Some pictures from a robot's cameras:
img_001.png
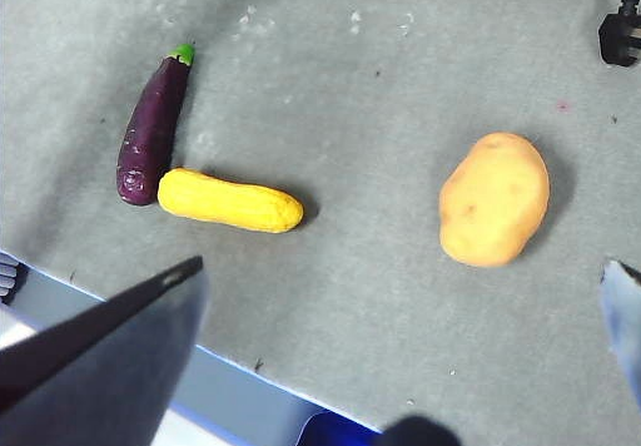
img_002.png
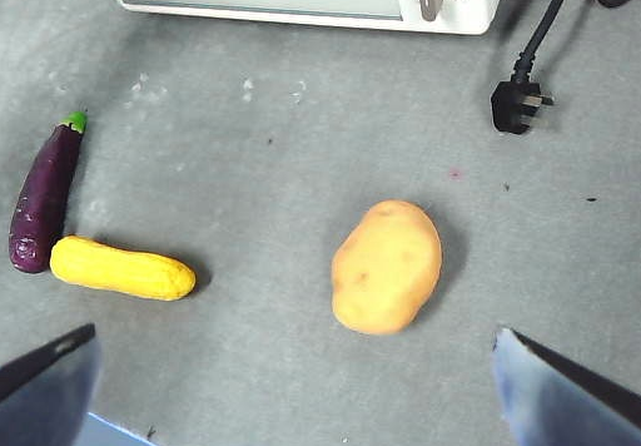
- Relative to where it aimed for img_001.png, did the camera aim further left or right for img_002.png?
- Right.
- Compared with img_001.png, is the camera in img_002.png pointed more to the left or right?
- Right.
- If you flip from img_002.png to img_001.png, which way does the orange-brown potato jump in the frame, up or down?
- Up.
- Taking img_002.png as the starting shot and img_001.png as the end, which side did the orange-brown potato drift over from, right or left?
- Left.
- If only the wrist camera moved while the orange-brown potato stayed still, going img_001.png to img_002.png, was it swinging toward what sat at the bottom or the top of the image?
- The top.
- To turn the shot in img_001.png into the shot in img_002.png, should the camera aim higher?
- Yes.
